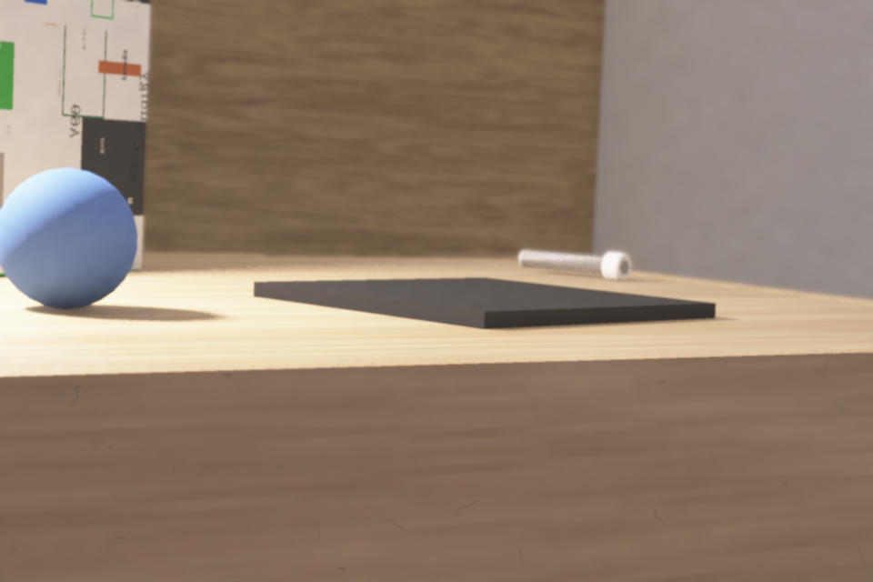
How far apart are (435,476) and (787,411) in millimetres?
88

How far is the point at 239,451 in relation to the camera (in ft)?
1.000

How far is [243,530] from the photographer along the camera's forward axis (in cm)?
30.7

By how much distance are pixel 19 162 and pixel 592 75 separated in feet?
13.466

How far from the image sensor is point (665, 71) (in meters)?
4.352

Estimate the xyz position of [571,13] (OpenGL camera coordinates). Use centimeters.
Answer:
(34.0, 69.9, -446.7)

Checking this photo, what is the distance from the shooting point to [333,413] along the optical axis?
12.37 inches

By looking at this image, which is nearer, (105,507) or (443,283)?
(105,507)

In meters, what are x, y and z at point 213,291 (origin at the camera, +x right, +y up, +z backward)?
(-0.059, 0.000, -0.469)

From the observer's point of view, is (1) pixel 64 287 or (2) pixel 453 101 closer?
(1) pixel 64 287

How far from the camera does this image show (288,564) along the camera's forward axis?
312mm

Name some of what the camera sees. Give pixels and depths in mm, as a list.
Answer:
- ball (66, 238): 384 mm
- tile (484, 302): 422 mm

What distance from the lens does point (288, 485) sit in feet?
1.019

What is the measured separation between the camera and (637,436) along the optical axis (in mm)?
352

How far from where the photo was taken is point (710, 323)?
1.442ft

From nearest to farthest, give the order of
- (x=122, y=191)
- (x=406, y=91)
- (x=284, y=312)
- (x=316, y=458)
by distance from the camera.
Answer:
(x=316, y=458) → (x=284, y=312) → (x=122, y=191) → (x=406, y=91)

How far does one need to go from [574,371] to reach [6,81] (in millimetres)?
210

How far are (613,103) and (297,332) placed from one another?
4.193 m
